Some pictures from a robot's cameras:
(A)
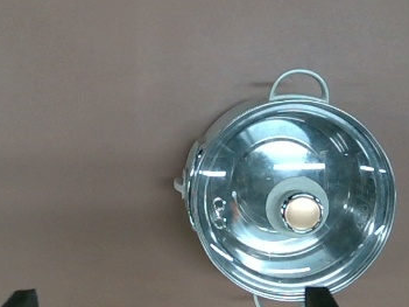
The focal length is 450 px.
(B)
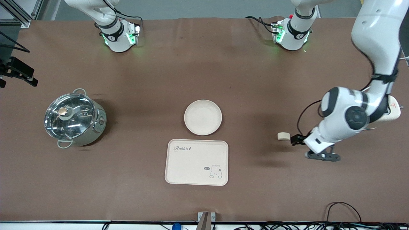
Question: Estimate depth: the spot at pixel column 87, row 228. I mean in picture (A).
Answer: I'd say 0.672m.

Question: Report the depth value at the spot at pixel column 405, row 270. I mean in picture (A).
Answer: It's roughly 0.677m from the lens.

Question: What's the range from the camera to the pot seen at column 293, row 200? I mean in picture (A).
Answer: That's 0.489m.

